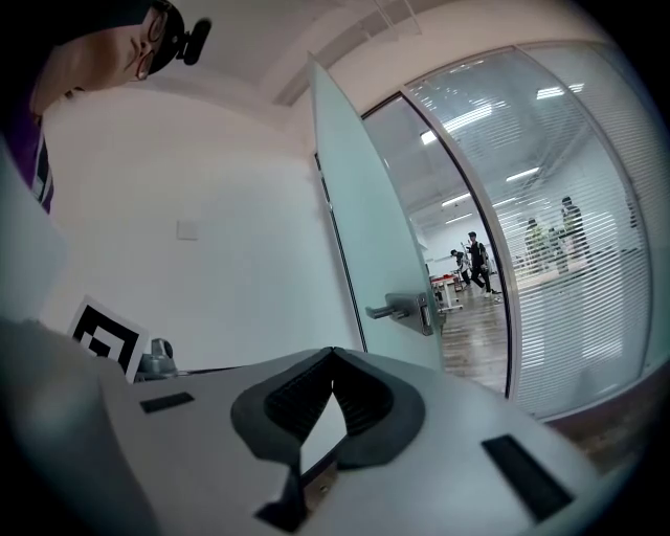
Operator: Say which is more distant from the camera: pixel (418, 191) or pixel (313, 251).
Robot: pixel (418, 191)
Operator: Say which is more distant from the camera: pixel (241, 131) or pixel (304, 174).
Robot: pixel (304, 174)
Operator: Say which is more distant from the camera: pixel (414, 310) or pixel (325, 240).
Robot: pixel (325, 240)
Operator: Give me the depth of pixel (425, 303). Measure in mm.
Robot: 226
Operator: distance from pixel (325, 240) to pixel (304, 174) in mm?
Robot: 581
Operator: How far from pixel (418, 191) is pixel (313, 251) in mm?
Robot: 3875
